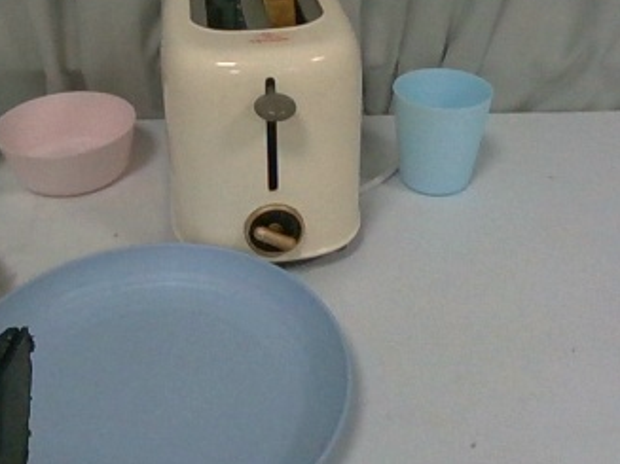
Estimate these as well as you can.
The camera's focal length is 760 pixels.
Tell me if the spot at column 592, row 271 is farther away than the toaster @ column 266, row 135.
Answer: Yes
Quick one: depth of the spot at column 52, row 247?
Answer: Approximately 55 centimetres
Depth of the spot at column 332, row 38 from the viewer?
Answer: Approximately 47 centimetres
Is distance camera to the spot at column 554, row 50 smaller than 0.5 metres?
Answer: No
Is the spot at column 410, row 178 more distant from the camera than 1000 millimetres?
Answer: No
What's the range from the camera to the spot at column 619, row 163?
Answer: Approximately 67 centimetres
